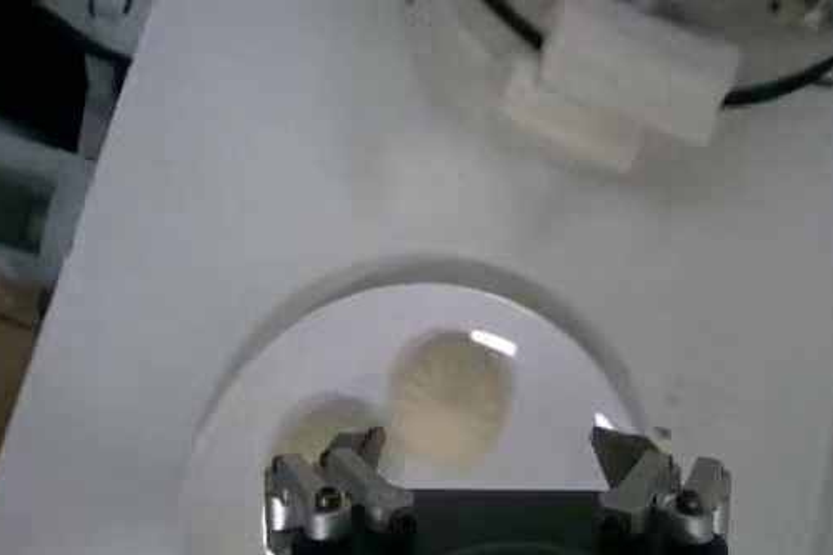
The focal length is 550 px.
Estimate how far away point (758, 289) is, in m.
0.443
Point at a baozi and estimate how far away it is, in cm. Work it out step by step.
Position in the image: (448, 392)
Edges: (449, 465), (454, 332)
Size in the image = sqrt((454 - 449)^2 + (465 - 332)^2) = 133 px
Physical size ≈ 9.5 cm
Depth = focal length * physical size / size in the image = 550 * 9.5 / 133 = 39.3 cm
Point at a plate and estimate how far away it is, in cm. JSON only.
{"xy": [260, 384], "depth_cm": 35.9}
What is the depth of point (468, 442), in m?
0.393
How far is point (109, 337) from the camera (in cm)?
36.8
